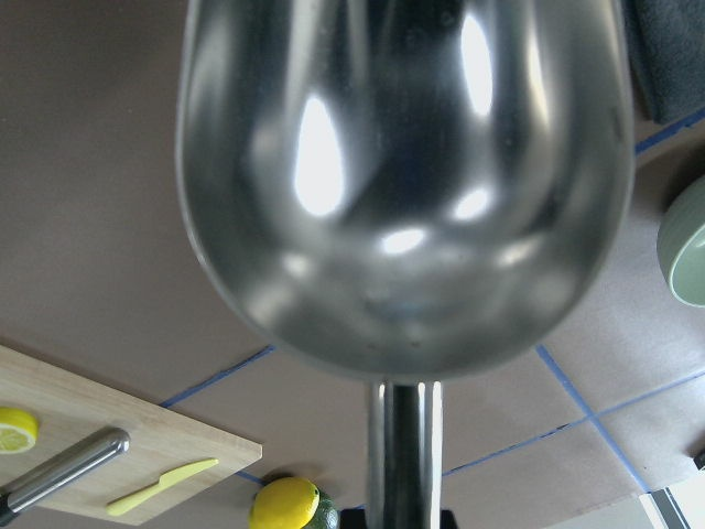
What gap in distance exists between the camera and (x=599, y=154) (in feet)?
0.45

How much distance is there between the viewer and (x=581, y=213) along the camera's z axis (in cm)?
13.5

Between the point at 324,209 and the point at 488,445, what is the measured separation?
0.64 metres

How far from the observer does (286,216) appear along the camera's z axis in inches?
5.17

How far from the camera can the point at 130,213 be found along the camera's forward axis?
13.56 inches

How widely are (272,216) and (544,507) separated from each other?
953 mm

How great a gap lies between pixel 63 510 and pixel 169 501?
122 mm

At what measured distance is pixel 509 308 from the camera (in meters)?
0.13

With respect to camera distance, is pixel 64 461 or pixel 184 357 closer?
pixel 184 357

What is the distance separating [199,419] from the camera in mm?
539

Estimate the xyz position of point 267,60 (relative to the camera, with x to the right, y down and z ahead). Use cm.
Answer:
(-2.3, -5.4, 13.6)

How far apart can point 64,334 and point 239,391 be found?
0.557ft

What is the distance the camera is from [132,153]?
12.35 inches

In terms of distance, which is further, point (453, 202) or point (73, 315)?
point (73, 315)

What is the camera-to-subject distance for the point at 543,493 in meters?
0.84

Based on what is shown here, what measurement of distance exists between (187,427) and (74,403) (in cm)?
11.3

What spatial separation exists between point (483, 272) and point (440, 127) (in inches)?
1.58

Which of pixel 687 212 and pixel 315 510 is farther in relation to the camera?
pixel 315 510

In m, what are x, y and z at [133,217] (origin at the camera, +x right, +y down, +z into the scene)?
(-0.150, -0.031, 0.348)

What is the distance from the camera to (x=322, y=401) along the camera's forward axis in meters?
0.55

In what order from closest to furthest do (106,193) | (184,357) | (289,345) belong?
1. (289,345)
2. (106,193)
3. (184,357)

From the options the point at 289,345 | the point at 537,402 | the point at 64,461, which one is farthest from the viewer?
the point at 537,402

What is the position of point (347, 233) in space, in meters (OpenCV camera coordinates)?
(-0.002, -0.008, 0.131)
